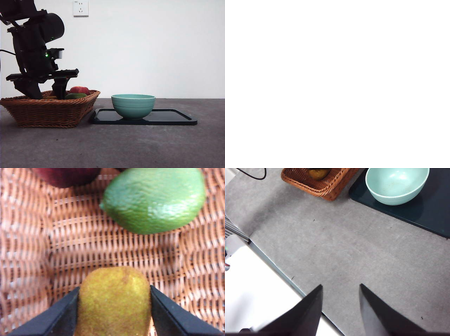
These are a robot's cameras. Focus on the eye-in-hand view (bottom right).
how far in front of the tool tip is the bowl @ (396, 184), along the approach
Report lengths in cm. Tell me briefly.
Roughly 30.1 cm.
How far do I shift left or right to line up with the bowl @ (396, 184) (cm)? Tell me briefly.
That's 13.3 cm to the right.
